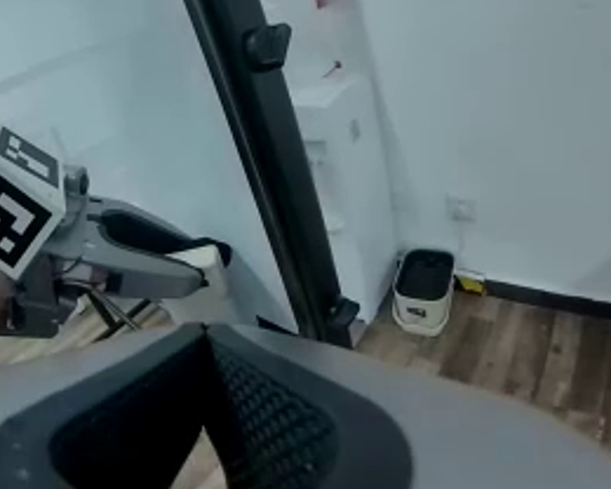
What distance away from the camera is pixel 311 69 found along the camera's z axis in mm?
1012

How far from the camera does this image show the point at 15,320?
9.08 inches

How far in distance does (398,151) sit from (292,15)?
0.56 m

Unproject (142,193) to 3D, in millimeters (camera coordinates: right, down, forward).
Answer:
(-184, -53, 373)

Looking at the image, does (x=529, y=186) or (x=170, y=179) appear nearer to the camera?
(x=170, y=179)

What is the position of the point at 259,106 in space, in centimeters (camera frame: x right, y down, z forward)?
(-2.3, -7.5, 18.3)

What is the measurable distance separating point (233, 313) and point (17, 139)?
23.7cm

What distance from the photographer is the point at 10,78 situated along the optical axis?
447mm

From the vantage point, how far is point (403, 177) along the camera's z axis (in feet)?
4.04

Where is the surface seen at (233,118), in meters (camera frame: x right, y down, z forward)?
(-0.041, -0.074, 0.199)

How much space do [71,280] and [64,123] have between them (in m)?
0.32

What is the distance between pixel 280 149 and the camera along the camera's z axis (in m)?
0.20

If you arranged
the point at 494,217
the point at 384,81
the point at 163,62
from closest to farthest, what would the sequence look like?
the point at 163,62, the point at 384,81, the point at 494,217

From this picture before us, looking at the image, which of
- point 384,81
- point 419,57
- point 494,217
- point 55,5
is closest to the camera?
point 55,5

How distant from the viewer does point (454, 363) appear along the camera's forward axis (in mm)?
1206

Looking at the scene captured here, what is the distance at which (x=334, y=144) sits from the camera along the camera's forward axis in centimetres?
97.9

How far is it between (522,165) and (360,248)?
54.7 centimetres

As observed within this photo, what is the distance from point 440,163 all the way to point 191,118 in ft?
3.42

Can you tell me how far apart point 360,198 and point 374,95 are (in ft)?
1.08

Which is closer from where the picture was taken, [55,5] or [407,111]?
[55,5]

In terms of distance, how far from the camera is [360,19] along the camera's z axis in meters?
0.92

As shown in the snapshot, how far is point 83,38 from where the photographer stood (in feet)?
0.82
